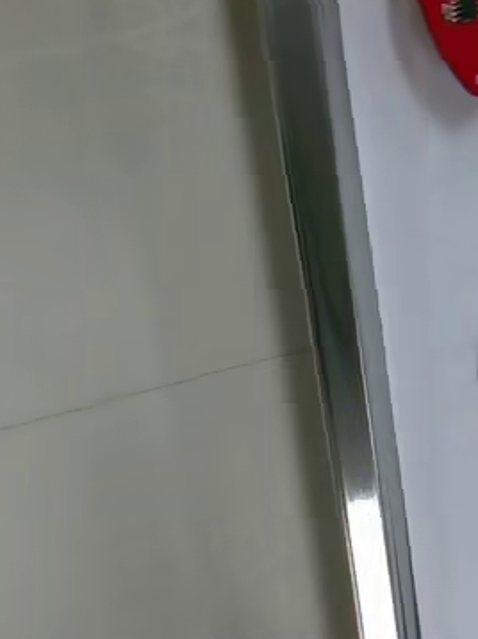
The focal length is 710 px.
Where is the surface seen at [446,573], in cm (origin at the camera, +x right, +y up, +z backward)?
(6.7, -8.2, -22.7)

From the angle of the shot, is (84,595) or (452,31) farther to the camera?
(84,595)

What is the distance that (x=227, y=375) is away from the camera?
207 mm

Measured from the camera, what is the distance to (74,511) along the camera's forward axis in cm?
20.9

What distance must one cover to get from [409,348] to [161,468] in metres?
0.081

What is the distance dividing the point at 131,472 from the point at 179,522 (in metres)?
0.022

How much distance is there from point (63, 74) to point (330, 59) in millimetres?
70

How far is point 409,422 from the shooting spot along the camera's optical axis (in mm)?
216

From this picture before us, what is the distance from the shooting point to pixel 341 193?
20.1 cm

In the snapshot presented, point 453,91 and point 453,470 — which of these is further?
point 453,470

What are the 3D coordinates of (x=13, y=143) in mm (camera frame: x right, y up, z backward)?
(-60, 47, -189)

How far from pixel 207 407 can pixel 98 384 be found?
0.108 ft

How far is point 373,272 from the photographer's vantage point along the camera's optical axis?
0.677 feet

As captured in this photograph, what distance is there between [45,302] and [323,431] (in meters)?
0.090

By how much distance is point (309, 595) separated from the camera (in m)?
0.224

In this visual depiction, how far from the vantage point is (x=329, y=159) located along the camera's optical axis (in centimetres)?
19.3

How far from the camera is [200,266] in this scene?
0.201 m

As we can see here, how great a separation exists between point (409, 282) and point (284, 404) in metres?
0.049

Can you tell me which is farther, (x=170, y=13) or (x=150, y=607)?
(x=150, y=607)

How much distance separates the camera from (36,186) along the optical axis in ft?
0.628

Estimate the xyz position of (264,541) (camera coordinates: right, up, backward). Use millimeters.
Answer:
(8, -70, -218)
